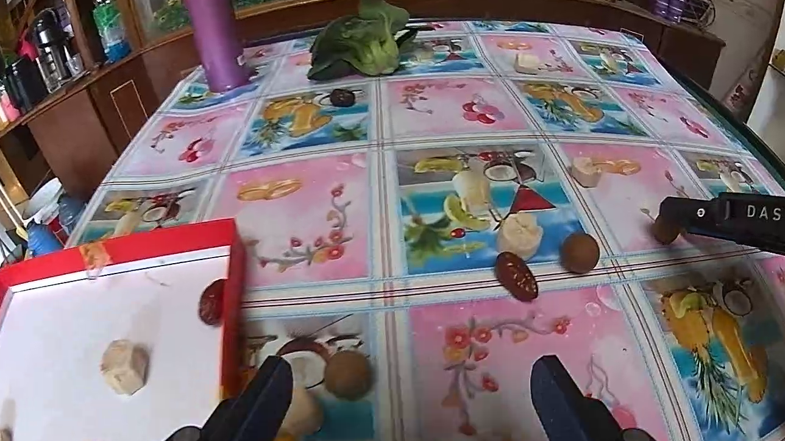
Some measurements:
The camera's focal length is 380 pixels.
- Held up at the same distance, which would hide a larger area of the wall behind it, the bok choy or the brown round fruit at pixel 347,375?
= the bok choy
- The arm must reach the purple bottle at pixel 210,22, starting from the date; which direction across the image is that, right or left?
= left
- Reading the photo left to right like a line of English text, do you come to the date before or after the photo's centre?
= after
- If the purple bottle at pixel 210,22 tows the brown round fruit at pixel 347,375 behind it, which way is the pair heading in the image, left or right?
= left
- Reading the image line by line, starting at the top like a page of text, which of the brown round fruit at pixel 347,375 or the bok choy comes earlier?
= the bok choy
